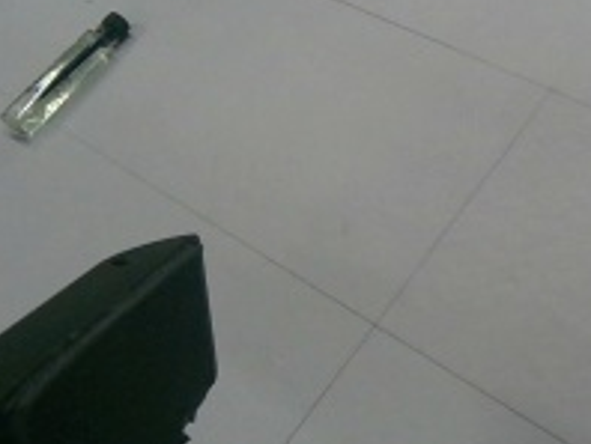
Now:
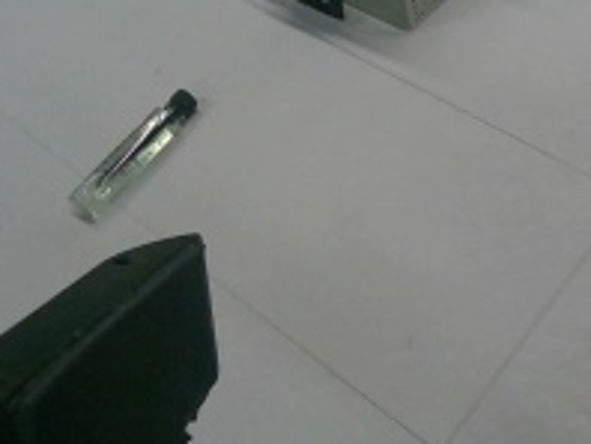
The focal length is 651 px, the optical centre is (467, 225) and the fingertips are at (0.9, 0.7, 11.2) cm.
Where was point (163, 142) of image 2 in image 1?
[97, 64]
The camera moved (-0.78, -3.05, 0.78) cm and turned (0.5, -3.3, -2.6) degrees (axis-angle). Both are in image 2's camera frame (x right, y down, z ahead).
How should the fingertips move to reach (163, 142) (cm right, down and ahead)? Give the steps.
In image 1: (97, 64)
Lens distortion: small
Without the rotation = (97, 64) rotated by (-0.5, 3.3, 2.6) degrees = (153, 59)
Parallax in y = 59 - 142 = -83 px
Pixels from centre = 59 - 225 = -166 px
Depth = (focal length × move down - pixels from centre × move ahead) / parallax = (651 × (-3.05) - (-166) × 0.78) / (-83) = (-1985.55 - (-129.48)) / (-83) = -1856.07 / (-83) = 22.4 cm
Right of the camera = (x - centre x) × depth / focal length = (163 - 467) × 22.4 / 651 = -10.5 cm
Down from the camera = (y - centre y) × depth / focal length = (142 - 225) × 22.4 / 651 = -2.9 cm
From the fingertips = (right, down, depth) - fingertips = (-10.5, -2.9, 22.4) - (0.9, 0.7, 11.2) = (-11.4, -3.6, 11.2) cm
Would the fingertips close on that exact spot? no
